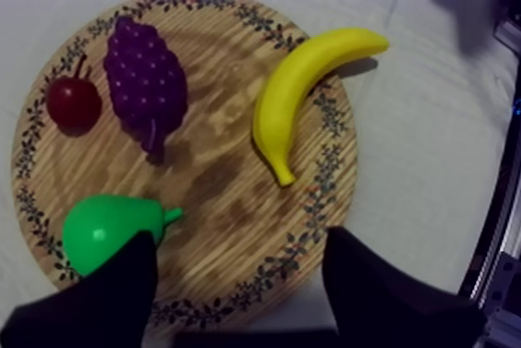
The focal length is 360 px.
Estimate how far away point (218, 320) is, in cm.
27.7
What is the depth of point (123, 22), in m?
0.309
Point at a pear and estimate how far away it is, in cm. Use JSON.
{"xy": [104, 231], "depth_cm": 24.7}
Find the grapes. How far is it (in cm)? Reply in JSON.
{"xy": [146, 75], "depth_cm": 27.9}
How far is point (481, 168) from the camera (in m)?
0.289
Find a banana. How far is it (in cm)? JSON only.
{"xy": [295, 93], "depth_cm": 28.4}
